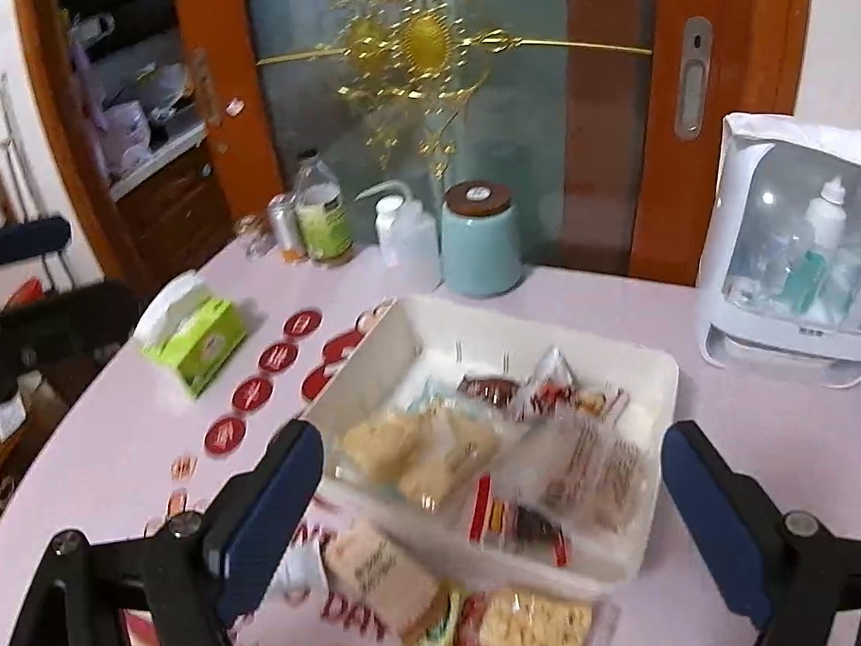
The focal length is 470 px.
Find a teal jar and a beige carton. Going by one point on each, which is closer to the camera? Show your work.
Teal jar: pixel (482, 240), depth ≈ 60.6 cm
Beige carton: pixel (385, 582), depth ≈ 34.2 cm
Comparison: 34.2 < 60.6
Answer: beige carton
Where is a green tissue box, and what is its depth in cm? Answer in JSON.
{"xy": [196, 335], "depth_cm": 52.4}
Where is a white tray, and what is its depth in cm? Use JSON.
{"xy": [653, 380], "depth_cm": 46.6}
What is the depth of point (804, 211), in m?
0.419
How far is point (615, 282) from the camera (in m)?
0.678
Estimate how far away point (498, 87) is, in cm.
60.1
